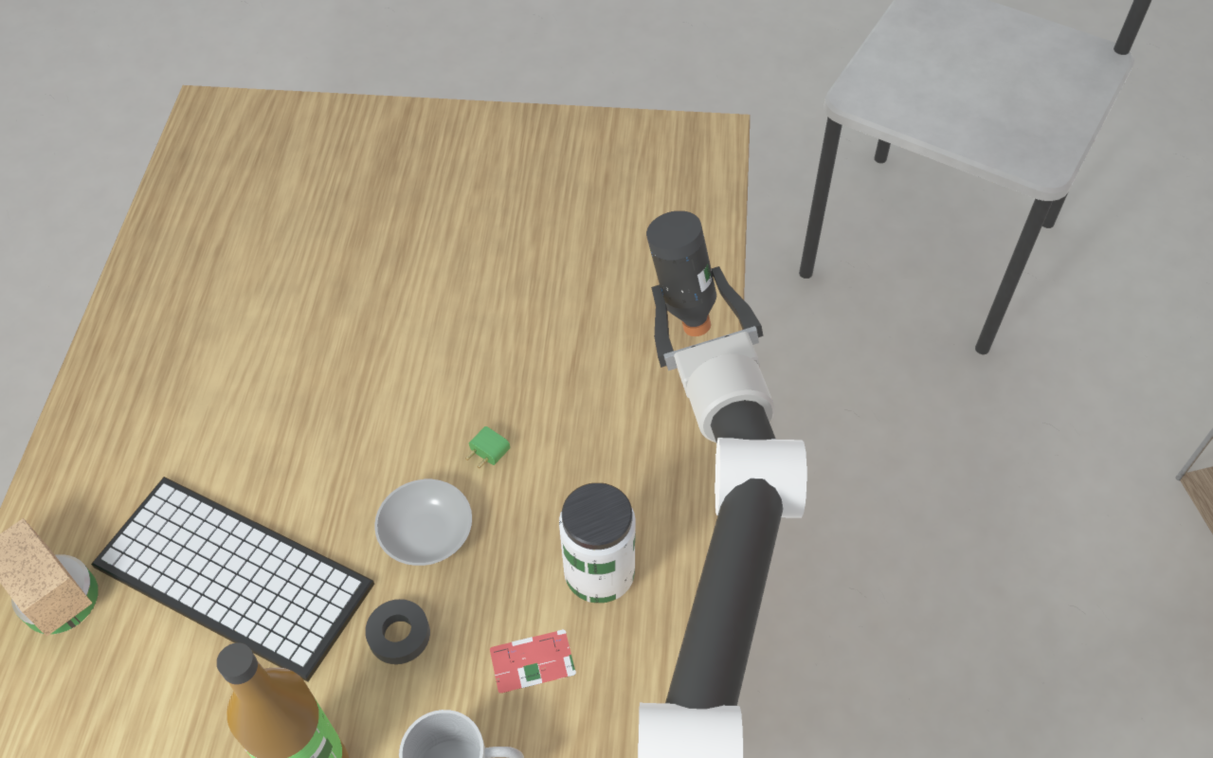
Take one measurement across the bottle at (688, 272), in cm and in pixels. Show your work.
Actual size ≈ 5.3 cm
Edges: (658, 280), (710, 267)
Size in the image = √((710 - 658)² + (280 - 267)²) = 54 px
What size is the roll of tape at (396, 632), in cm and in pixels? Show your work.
Actual size ≈ 6.8 cm
Edges: (369, 646), (426, 617)
Size in the image = √((426 - 369)² + (646 - 617)²) = 64 px
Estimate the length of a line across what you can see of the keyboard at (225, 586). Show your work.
Actual size ≈ 12.9 cm
Edges: (205, 626), (259, 524)
Size in the image = √((259 - 205)² + (626 - 524)²) = 115 px
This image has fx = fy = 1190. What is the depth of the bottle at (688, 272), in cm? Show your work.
Distance from the camera = focal length · actual size / size in the image = 1190 · 5.3 / 54 = 116.8 cm
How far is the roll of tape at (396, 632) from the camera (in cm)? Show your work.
Distance from the camera = focal length · actual size / size in the image = 1190 · 6.8 / 64 = 126.4 cm
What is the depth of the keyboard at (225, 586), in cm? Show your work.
Distance from the camera = focal length · actual size / size in the image = 1190 · 12.9 / 115 = 133.5 cm
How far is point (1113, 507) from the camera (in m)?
2.126
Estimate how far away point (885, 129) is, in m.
2.031
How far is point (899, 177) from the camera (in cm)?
259.5
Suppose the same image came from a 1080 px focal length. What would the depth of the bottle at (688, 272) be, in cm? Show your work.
Distance from the camera = focal length · actual size / size in the image = 1080 · 5.3 / 54 = 106.0 cm
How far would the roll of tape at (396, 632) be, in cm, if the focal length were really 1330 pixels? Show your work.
Distance from the camera = focal length · actual size / size in the image = 1330 · 6.8 / 64 = 141.3 cm
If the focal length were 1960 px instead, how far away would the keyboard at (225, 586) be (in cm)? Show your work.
Distance from the camera = focal length · actual size / size in the image = 1960 · 12.9 / 115 = 219.9 cm
